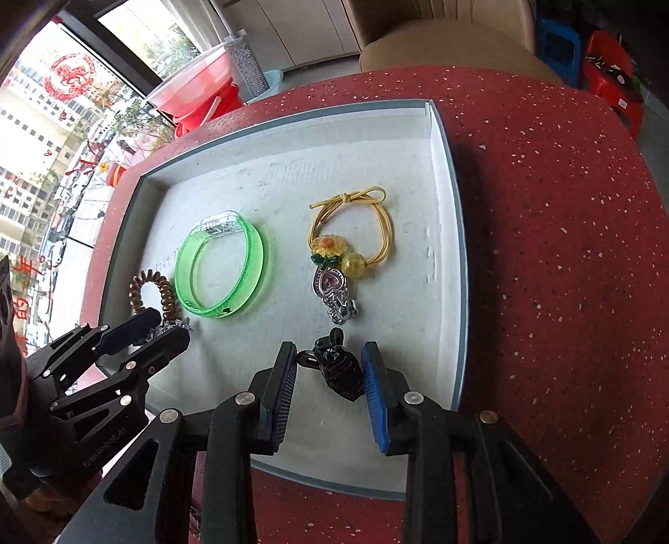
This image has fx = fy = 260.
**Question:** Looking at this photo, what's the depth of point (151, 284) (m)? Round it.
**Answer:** 0.20 m

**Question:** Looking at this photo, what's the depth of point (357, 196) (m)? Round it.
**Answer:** 0.14 m

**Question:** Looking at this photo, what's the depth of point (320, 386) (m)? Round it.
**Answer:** 0.13 m

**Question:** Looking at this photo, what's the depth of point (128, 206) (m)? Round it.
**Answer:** 0.20 m

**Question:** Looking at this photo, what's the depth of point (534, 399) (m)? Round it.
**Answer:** 0.09 m

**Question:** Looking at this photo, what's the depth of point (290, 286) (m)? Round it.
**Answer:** 0.15 m

